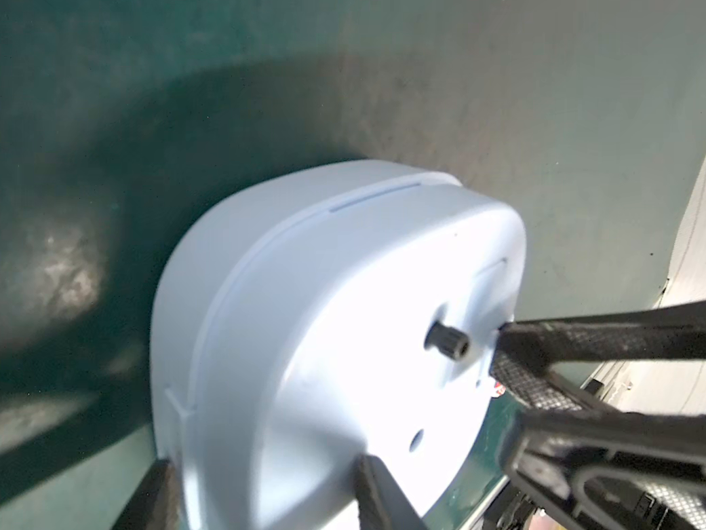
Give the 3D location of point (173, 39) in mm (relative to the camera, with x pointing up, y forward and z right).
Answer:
(35, 70, -30)

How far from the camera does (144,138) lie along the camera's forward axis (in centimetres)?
7.2

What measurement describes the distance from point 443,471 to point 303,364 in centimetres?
8.2

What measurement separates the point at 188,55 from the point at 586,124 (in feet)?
0.709

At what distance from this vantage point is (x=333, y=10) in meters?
0.094

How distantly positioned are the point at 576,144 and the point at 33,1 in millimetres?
237

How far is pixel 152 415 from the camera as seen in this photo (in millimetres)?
96

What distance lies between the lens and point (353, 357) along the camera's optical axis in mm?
84

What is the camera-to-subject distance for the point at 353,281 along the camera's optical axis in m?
0.077

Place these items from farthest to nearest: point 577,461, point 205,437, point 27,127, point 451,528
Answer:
point 451,528, point 577,461, point 205,437, point 27,127

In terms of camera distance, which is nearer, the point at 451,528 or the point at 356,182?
the point at 356,182

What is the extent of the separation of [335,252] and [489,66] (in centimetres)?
10.3

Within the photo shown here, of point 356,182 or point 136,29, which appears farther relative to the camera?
point 356,182

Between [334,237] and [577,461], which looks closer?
[334,237]

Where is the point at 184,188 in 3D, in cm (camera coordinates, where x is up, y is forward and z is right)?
(1.4, 8.2, -3.2)

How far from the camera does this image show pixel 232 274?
0.259 feet

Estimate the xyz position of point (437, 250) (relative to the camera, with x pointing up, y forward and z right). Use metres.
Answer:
(0.003, 0.092, 0.015)

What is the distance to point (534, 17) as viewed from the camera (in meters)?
0.164

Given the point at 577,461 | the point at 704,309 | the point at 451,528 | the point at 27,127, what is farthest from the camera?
the point at 451,528

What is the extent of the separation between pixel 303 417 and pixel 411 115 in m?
0.084

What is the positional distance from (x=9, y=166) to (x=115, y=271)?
0.025m

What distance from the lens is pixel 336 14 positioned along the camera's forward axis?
95mm

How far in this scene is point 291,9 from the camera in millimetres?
86
